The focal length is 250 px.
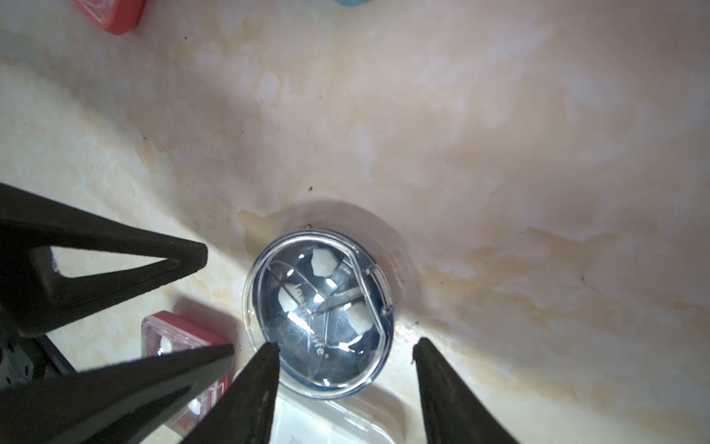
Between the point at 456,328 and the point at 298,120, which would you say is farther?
the point at 298,120

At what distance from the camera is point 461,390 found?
0.070 meters

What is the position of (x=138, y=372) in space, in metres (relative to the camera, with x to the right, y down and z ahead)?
(-0.067, 0.046, 0.079)

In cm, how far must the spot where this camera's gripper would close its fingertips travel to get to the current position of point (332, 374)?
4.2

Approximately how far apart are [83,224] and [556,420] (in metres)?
0.215

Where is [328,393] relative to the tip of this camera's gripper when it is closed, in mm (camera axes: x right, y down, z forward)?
(-10, 33, 31)

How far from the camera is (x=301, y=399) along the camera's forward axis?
0.433ft

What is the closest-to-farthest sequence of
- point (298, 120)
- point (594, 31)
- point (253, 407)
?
point (253, 407) → point (594, 31) → point (298, 120)

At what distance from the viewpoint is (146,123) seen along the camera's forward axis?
0.591ft

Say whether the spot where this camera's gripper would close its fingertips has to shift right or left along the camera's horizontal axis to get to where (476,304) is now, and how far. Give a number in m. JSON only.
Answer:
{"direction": "right", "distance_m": 0.058}

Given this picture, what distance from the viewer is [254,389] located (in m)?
0.073

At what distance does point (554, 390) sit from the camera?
0.106 meters

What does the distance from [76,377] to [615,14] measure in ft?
0.684

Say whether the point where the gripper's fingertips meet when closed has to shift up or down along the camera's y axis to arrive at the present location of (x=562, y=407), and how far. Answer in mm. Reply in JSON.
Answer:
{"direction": "down", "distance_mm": 25}

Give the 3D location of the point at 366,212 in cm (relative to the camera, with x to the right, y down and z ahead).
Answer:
(1.0, -0.2, 12.9)

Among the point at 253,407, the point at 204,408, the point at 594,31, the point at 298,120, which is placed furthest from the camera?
the point at 204,408

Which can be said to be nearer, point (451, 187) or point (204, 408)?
point (451, 187)

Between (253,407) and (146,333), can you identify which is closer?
(253,407)

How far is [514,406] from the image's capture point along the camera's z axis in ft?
0.365

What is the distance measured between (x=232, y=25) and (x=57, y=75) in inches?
7.66

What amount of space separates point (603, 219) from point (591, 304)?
0.105 feet

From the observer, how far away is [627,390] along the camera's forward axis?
0.097 meters

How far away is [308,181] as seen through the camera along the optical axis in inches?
5.46

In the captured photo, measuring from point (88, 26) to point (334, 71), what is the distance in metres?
0.220

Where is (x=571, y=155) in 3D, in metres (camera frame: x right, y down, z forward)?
(0.089, -0.022, 0.099)

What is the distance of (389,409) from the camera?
132 mm

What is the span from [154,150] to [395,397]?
21.7 centimetres
